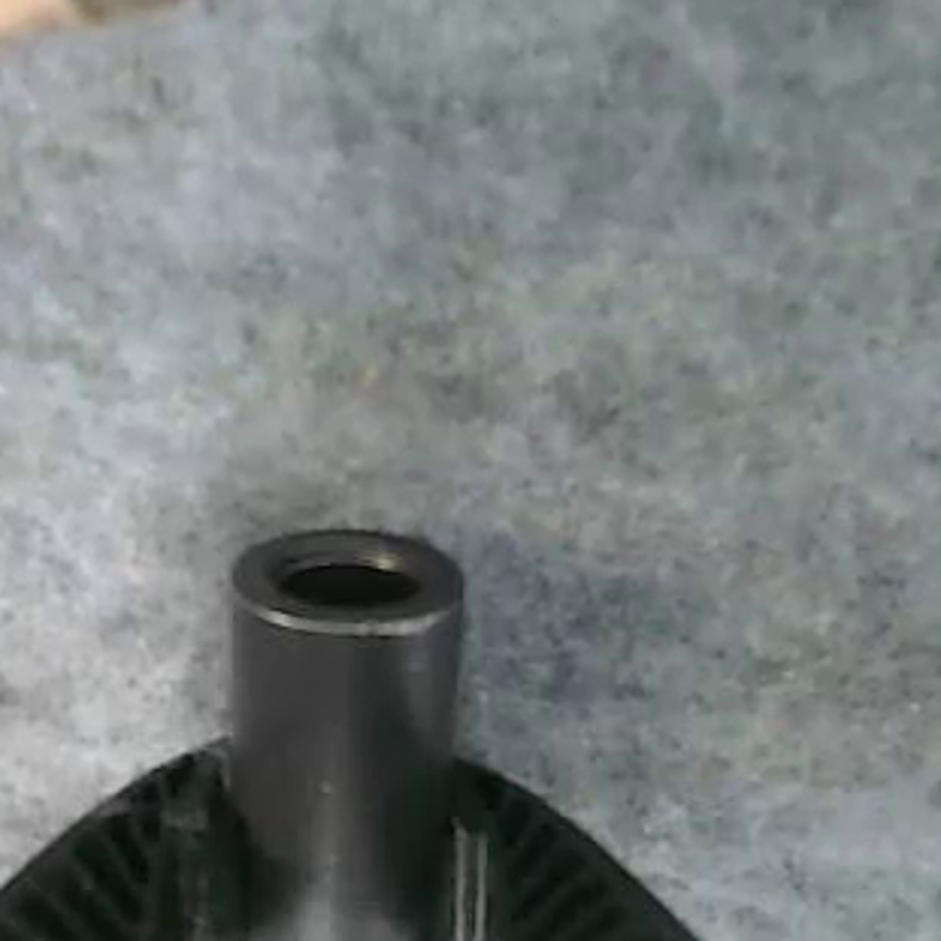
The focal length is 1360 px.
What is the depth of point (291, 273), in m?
0.108
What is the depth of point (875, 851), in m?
0.124
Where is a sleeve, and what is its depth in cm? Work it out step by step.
Location: (346, 700)
Opposite edges: (225, 756), (451, 764)
Size in the image = √((451 − 225)² + (764 − 756)²) = 226 px
True size ≈ 1.8 cm
Depth = focal length × true size / size in the image = 1360 × 1.8 / 226 = 10.8 cm
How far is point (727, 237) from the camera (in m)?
0.106
